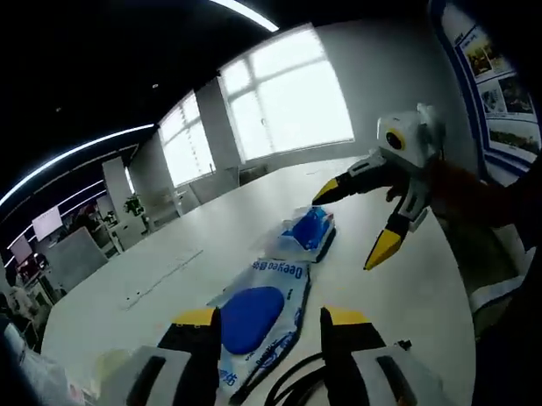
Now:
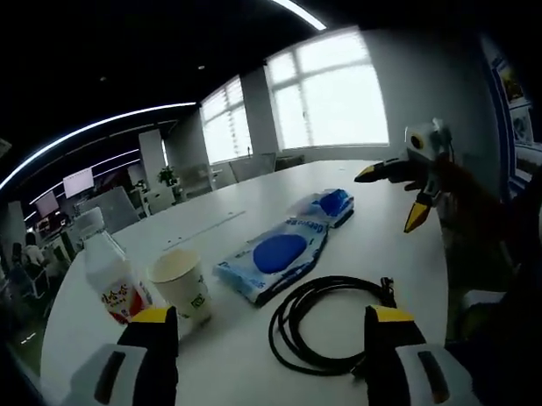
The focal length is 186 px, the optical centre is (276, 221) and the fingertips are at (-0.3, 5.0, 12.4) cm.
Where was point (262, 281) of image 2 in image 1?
[233, 373]
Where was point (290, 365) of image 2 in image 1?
out of view
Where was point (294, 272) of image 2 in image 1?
[272, 352]
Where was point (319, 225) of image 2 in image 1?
[297, 268]
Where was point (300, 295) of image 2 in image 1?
[280, 401]
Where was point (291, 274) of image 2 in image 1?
[269, 358]
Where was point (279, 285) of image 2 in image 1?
[255, 377]
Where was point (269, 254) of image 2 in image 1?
[238, 324]
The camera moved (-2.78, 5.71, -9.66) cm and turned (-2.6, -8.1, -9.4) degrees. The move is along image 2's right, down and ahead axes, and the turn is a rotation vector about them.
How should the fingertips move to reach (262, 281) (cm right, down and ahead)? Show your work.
In image 1: (233, 373)
Lens distortion: too large to triangulate
Estimated depth ≈ 25.6 cm
Right of the camera ≈ -2.0 cm
Down from the camera ≈ 8.6 cm
From the fingertips = (right, down, depth) − fingertips = (-2.0, 8.6, 25.6) − (-0.3, 5.0, 12.4) = (-1.7, 3.6, 13.2) cm
Between the fingers? no
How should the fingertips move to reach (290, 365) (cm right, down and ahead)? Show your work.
In image 1: out of view, so can't triangulate
Estimated depth ≈ 13.7 cm
Right of the camera ≈ 1.3 cm
Down from the camera ≈ 13.6 cm
From the fingertips = (right, down, depth) − fingertips = (1.3, 13.6, 13.7) − (-0.3, 5.0, 12.4) = (1.6, 8.6, 1.3) cm
Between the fingers? no
